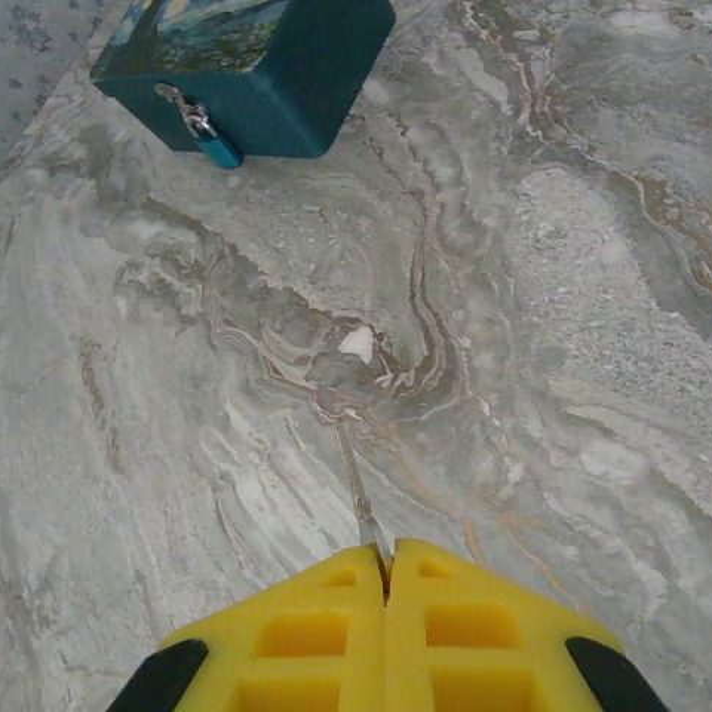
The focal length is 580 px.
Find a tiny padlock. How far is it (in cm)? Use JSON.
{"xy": [211, 143], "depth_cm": 38.4}
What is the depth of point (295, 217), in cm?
35.3
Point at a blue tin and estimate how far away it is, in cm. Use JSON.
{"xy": [291, 71], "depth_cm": 32.1}
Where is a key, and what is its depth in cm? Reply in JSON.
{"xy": [365, 512], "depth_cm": 24.8}
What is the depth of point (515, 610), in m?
0.070
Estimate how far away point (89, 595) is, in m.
0.309
